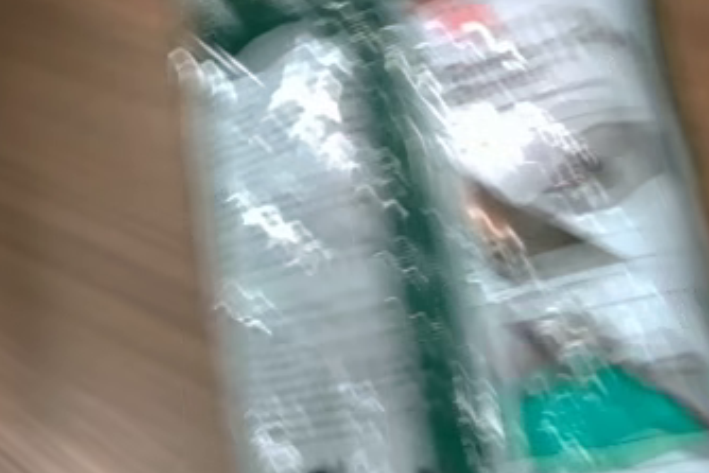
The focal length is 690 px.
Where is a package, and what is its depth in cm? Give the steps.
Position in the image: (476, 334)
Edges: (225, 364), (703, 230)
Size in the image = sqrt((703 - 225)^2 + (364 - 230)^2) = 496 px
Real size ≈ 14.2 cm
Depth = focal length * real size / size in the image = 690 * 14.2 / 496 = 19.8 cm
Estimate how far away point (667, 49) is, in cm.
18.8
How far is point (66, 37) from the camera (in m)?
0.258
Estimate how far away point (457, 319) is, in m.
0.193
